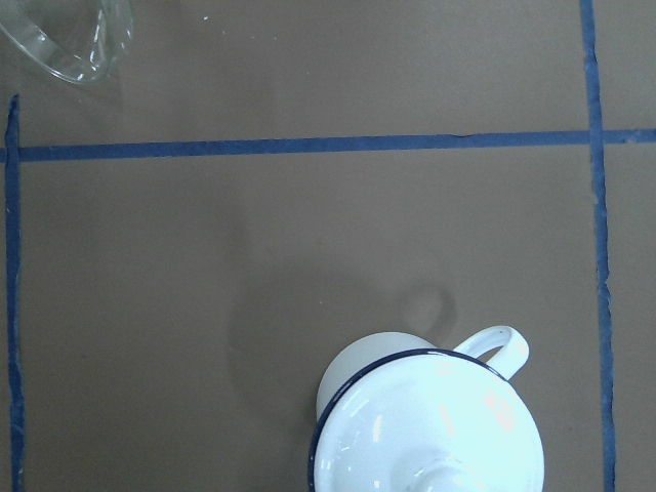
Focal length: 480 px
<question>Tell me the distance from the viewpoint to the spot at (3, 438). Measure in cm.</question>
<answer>30.6 centimetres.</answer>
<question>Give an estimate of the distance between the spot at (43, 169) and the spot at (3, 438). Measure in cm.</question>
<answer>17.6 centimetres.</answer>
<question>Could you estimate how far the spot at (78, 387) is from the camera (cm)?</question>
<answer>31.0 centimetres.</answer>
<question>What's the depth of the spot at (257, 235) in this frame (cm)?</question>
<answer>31.9 centimetres.</answer>
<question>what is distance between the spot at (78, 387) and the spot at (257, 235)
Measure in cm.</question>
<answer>15.3 centimetres.</answer>
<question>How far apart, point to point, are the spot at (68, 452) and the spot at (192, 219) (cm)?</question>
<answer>17.1 centimetres.</answer>
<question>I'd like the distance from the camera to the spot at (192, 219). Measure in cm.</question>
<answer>31.7 centimetres.</answer>
